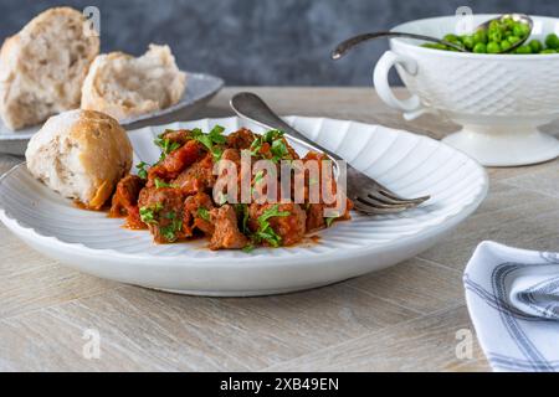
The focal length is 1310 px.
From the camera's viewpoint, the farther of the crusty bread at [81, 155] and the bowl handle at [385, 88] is the bowl handle.
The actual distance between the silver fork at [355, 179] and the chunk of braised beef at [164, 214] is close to thirteen centimetres.
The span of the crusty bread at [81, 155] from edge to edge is six centimetres.
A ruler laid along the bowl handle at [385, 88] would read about five centimetres.
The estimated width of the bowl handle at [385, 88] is three centimetres.
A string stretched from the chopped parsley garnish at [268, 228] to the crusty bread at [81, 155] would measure fourteen centimetres.
